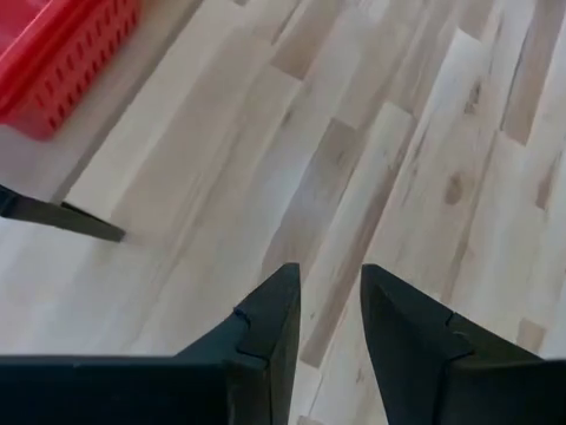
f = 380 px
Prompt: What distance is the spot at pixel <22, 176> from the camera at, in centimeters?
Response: 18.8 cm

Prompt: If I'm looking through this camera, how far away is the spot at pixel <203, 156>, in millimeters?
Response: 365 mm

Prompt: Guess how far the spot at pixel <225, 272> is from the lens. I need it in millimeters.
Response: 345 mm

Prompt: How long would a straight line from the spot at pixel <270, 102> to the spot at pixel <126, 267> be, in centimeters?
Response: 20.8 cm

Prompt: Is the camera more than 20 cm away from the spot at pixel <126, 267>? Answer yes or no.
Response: yes

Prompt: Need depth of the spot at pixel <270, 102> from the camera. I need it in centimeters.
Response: 39.1 cm

